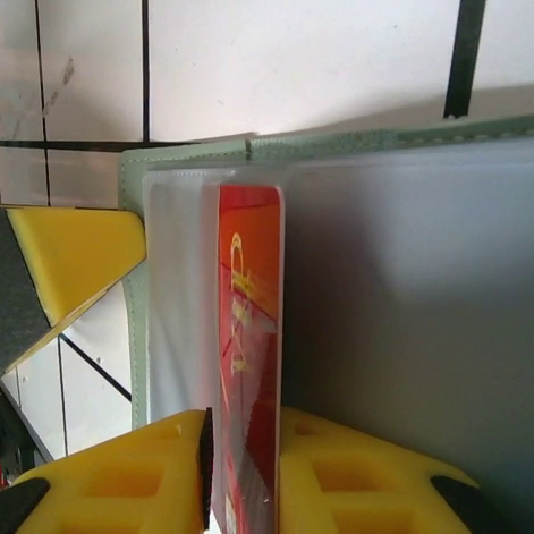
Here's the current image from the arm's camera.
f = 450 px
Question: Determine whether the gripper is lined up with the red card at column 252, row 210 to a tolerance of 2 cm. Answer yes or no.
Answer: No.

